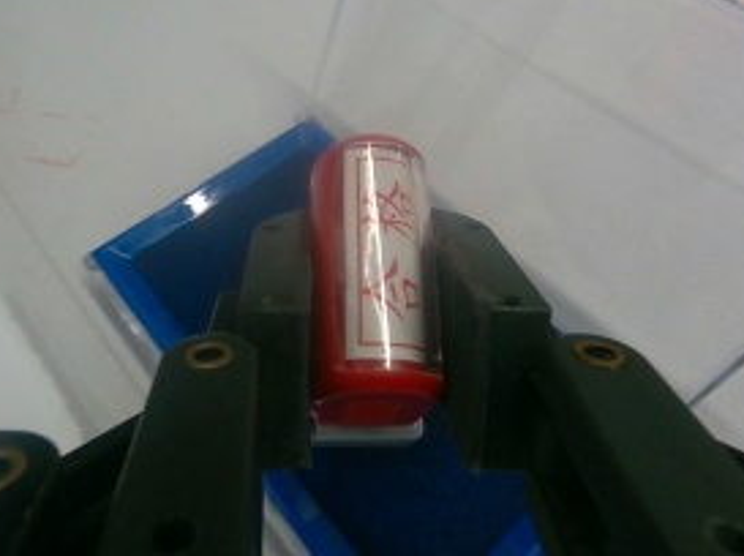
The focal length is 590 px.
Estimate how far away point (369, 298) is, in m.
0.087
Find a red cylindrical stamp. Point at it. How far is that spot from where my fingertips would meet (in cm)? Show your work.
Where the fingertips would meet: at (362, 262), depth: about 11.2 cm
Red cylindrical stamp: at (377, 382), depth: about 8.2 cm
Ahead = object depth - fingertip depth = 8.2 - 11.2 = -3.0 cm
Right of the fingertips: about 0.0 cm
Down from the fingertips: about 1.5 cm
Distance = sqrt(ahead^2 + right^2 + down^2) = sqrt((-3.0)^2 + 0.0^2 + 1.5^2) = 3.4 cm
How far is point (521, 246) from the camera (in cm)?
18.8
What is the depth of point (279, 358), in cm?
7.6
